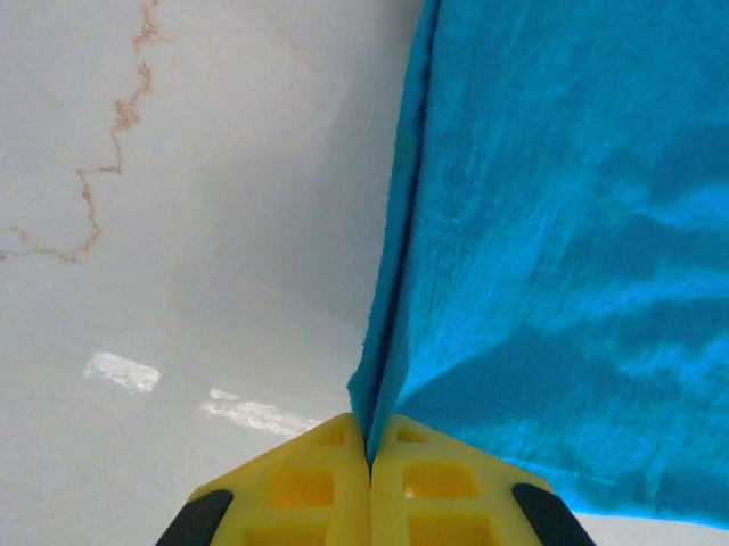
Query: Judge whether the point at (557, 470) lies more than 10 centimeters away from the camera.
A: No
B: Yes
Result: B
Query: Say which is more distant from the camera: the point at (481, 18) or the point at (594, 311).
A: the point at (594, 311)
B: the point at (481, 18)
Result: A
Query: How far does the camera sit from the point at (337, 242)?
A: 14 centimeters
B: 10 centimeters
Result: A
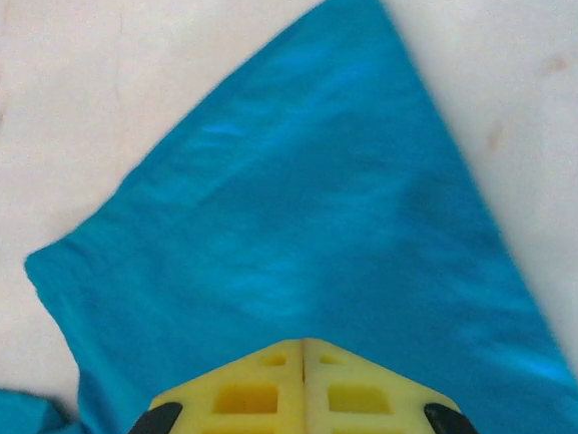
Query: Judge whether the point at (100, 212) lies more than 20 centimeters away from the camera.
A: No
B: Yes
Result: A
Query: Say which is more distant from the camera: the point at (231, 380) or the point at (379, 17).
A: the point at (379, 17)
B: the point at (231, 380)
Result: A
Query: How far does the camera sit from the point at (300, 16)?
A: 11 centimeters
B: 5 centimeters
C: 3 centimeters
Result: A
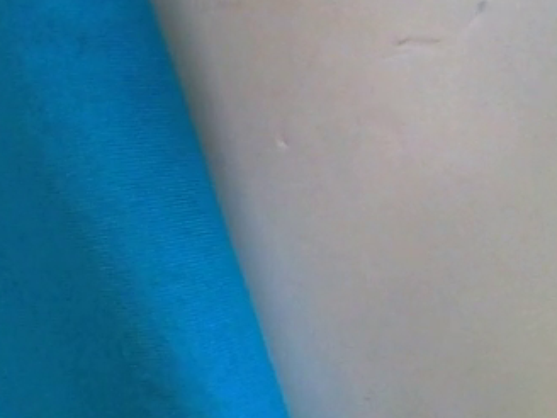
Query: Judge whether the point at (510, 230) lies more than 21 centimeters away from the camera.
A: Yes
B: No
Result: B
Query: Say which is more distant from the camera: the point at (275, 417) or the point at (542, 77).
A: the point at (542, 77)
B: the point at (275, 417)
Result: B
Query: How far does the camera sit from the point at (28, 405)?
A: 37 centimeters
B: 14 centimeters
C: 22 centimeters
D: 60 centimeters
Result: B
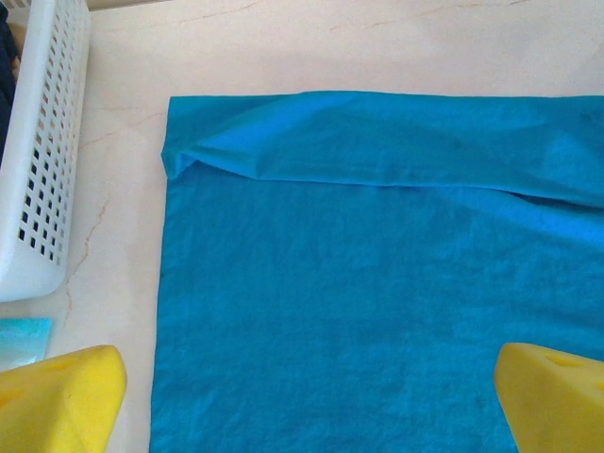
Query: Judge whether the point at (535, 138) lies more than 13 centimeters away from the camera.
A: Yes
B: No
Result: A
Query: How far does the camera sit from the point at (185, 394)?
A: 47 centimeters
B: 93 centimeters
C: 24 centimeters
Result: C
